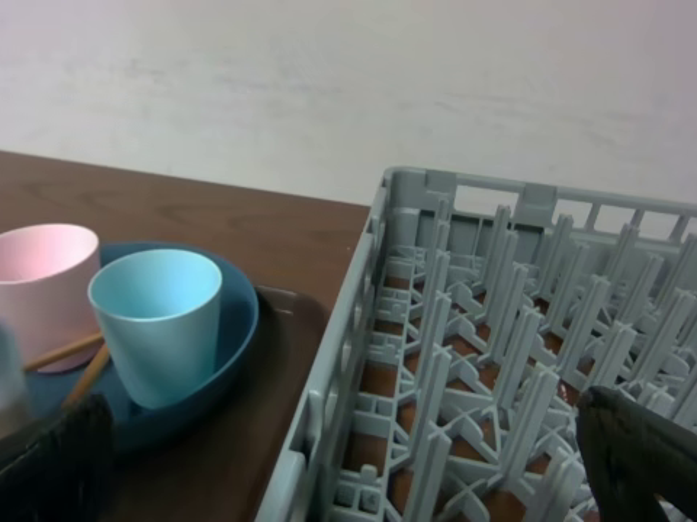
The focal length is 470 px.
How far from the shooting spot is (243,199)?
608 mm

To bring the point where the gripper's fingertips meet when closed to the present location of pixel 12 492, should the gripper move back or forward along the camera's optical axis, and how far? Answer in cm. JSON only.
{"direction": "back", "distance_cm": 2.9}

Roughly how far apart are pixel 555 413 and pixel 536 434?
2.34 inches

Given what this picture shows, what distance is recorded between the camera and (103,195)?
589 millimetres

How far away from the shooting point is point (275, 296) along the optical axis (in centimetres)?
41.5

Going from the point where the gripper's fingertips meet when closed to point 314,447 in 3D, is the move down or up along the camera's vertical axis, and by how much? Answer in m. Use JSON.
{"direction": "down", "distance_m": 0.042}

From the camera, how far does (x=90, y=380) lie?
10.64 inches

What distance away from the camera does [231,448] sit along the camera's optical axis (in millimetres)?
285

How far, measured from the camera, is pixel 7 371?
148 mm

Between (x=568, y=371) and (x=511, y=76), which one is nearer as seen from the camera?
(x=568, y=371)

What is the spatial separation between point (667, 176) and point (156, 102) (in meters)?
0.621

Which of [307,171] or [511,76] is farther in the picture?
[307,171]

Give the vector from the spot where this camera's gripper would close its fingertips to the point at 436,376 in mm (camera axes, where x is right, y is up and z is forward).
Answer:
(49, -26, 154)

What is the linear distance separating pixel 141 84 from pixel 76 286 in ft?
1.337

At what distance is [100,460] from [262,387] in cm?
24.6

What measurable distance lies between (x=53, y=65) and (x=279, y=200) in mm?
357

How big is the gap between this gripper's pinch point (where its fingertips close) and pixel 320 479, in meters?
0.136

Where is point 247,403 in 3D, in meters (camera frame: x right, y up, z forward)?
(-0.068, -0.096, 0.316)

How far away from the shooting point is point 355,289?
268 millimetres

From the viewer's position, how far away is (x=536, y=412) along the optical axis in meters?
0.247

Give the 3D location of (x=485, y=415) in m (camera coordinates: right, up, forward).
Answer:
(0.088, -0.099, 0.304)

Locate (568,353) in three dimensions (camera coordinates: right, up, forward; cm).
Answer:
(16.6, -7.0, 36.0)

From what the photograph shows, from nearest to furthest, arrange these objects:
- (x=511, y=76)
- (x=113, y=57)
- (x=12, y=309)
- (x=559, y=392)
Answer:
(x=12, y=309) → (x=559, y=392) → (x=511, y=76) → (x=113, y=57)

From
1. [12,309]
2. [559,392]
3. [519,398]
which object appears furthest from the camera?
[559,392]

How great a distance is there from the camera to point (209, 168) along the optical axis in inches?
25.13

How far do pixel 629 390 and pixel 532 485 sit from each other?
4.91 inches

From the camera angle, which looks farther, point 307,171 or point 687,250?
point 307,171
